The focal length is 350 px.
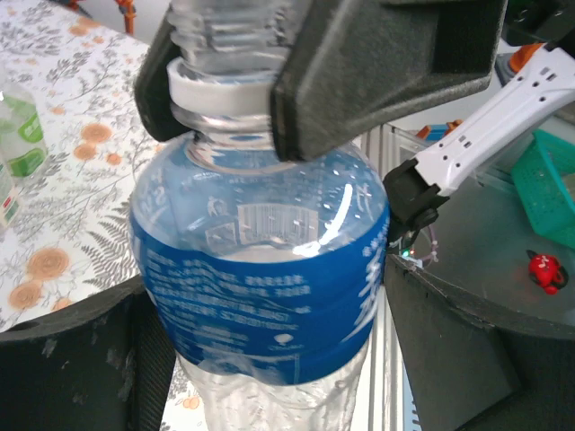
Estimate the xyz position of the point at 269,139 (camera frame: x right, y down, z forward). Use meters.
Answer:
(-0.003, -0.016, 0.072)

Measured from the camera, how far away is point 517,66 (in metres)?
0.613

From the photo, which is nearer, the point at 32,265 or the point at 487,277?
the point at 32,265

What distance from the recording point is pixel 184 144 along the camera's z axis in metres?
0.081

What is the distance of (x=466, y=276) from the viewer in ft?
2.002

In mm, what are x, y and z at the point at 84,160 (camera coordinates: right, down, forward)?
(-280, -79, 491)

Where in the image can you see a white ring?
(216, 90)

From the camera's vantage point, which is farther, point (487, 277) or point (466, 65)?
point (487, 277)

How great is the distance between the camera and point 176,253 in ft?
0.235

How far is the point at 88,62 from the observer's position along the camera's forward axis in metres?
0.601

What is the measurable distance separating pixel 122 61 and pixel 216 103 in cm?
67.6

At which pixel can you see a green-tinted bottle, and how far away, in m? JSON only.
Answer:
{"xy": [25, 135], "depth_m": 0.390}

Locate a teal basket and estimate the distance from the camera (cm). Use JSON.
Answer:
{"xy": [549, 180], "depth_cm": 70.6}

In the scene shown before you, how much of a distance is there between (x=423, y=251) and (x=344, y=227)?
0.584m

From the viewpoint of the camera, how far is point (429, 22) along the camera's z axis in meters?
0.085

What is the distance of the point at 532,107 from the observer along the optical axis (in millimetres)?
393

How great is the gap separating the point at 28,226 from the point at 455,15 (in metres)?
0.482

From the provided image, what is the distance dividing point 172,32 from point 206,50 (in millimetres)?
11

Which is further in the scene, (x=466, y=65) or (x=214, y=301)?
(x=466, y=65)

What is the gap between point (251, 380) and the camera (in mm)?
95
